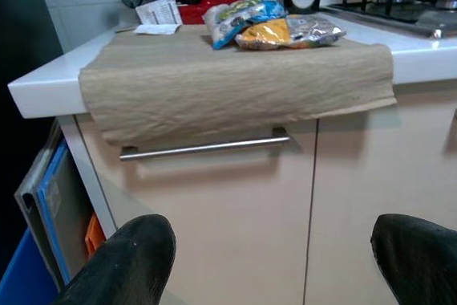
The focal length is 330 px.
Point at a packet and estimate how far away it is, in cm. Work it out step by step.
Pixel: (297, 31)
Opposite edges: (240, 34), (342, 29)
Size in the image = √((342 − 240)² + (34 − 29)²) = 102 px
Real size ≈ 12.0 cm
Distance from the camera = focal length × real size ÷ size in the image = 330 × 12.0 ÷ 102 = 38.8 cm
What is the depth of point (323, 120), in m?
0.412
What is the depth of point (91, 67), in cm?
34.2
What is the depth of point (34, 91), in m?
0.329
